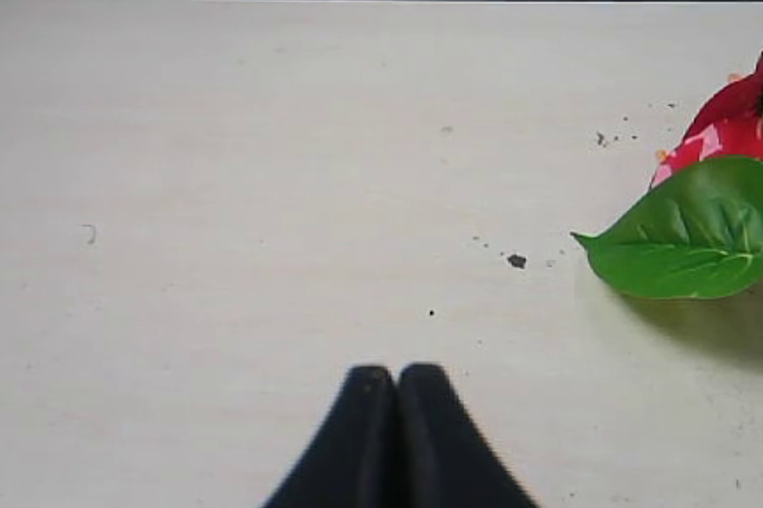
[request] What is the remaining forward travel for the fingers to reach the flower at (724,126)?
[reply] 27.0 cm
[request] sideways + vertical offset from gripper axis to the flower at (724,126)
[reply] 14.7 cm to the right, 3.3 cm down
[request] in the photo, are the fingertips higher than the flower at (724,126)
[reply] no
